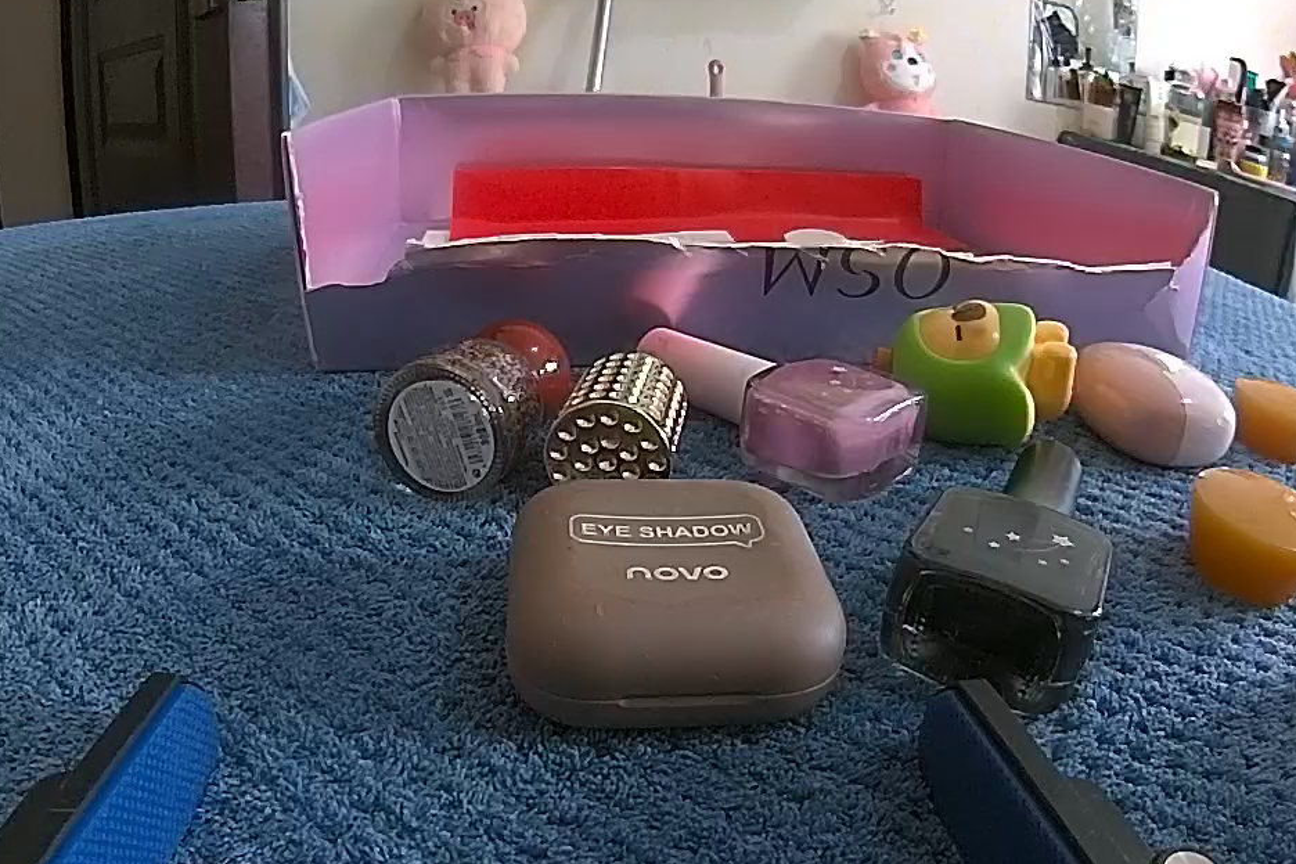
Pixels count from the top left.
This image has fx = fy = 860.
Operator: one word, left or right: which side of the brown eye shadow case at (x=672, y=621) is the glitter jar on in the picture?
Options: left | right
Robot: left
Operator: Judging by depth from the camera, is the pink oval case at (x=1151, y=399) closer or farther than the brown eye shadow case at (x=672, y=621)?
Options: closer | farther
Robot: farther
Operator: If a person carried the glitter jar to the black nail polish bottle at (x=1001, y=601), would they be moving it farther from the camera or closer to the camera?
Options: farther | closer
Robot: closer
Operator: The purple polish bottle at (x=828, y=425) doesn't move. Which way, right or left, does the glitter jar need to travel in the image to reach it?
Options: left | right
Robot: right
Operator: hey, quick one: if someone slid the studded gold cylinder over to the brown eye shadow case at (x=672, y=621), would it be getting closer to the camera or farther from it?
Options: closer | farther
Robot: closer
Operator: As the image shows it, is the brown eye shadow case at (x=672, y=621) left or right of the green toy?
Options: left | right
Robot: left
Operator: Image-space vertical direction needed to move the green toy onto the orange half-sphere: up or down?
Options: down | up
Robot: down
